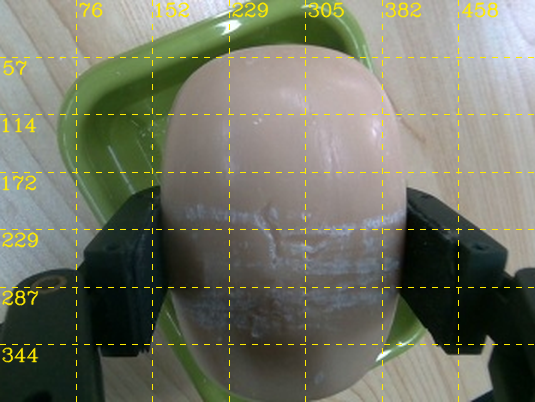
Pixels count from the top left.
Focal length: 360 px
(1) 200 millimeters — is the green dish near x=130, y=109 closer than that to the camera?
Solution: Yep.
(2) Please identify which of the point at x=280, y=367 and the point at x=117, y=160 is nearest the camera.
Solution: The point at x=280, y=367.
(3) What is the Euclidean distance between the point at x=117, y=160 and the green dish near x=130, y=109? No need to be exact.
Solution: 17 millimeters.
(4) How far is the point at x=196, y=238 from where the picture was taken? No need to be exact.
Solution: 78 millimeters.
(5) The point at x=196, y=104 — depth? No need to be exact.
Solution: 75 millimeters.
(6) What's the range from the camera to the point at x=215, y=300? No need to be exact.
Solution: 81 millimeters.
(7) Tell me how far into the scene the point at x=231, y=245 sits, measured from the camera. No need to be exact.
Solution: 76 millimeters.
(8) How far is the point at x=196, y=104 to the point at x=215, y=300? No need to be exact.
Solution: 43 millimeters.
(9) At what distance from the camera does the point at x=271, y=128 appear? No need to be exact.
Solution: 70 millimeters.
